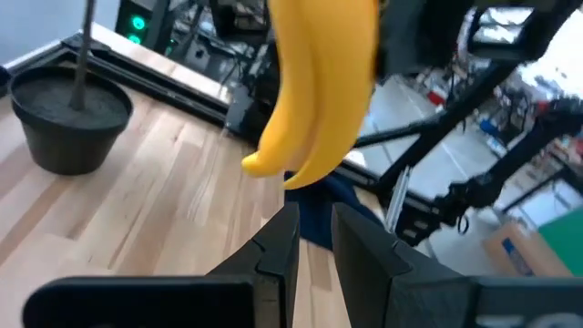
### Gripper frame: the banana @ (321, 80)'s up/down offset from the tool axis?
Looks like 4.9 centimeters up.

### What depth would a depth sensor at the camera report for the banana @ (321, 80)?
8.9 centimeters from the camera.

